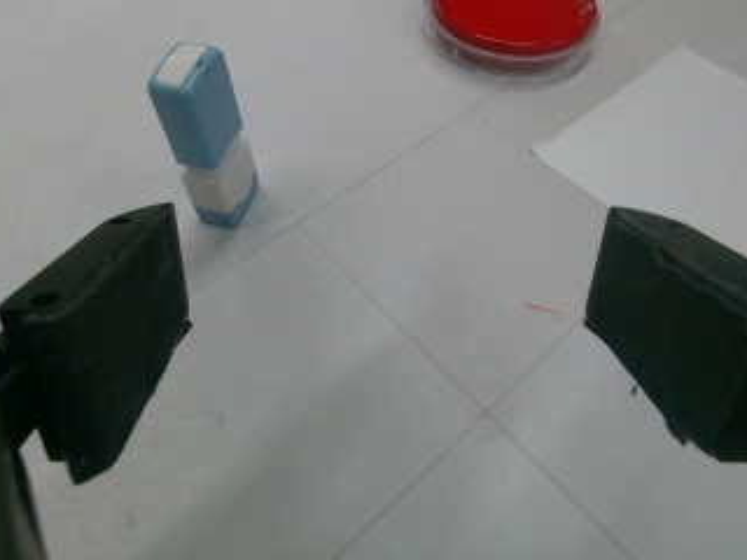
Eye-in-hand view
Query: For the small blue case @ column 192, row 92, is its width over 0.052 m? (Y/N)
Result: N.
